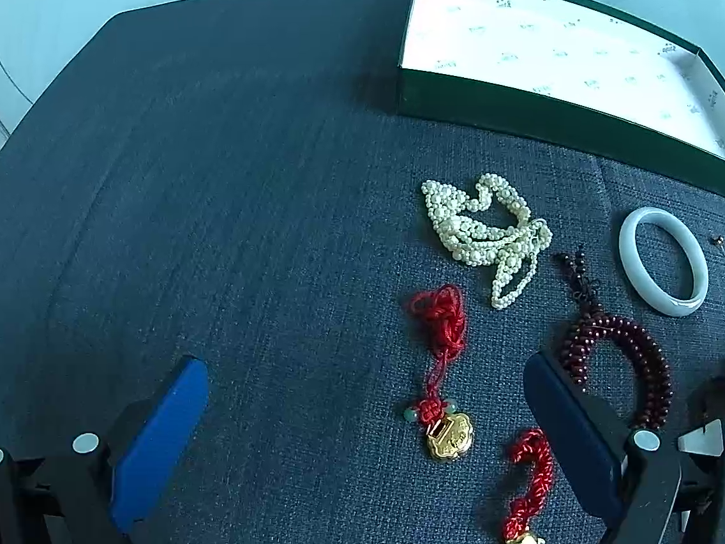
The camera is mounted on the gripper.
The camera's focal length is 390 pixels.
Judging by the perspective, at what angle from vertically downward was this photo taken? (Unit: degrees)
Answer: roughly 27°
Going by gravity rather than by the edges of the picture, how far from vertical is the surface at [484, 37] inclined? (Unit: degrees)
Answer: roughly 89°
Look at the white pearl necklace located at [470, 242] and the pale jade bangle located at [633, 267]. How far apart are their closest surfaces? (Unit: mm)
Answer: roughly 42 millimetres
